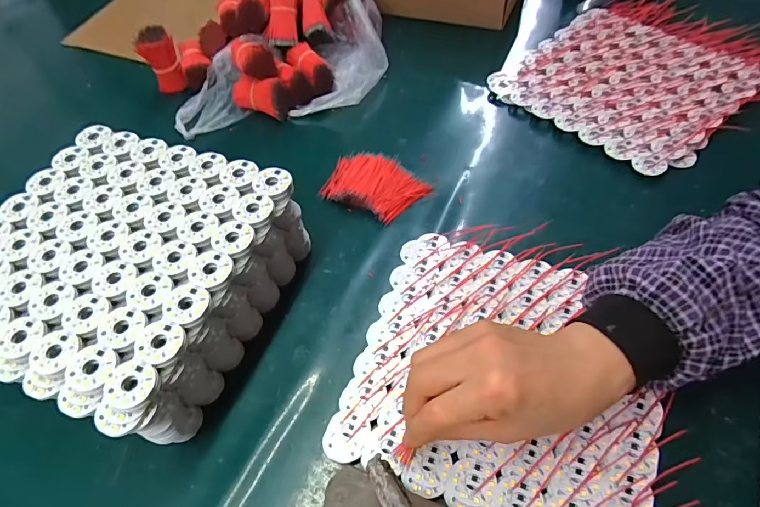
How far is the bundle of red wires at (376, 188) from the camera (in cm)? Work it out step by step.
Opposite edges: (338, 160), (427, 195)
Physical size ≈ 9.8 cm
Size in the image = √((427 - 338)² + (195 - 160)²) = 96 px
Focal length ≈ 440 px
Depth = focal length × physical size / size in the image = 440 × 9.8 / 96 = 44.9 cm
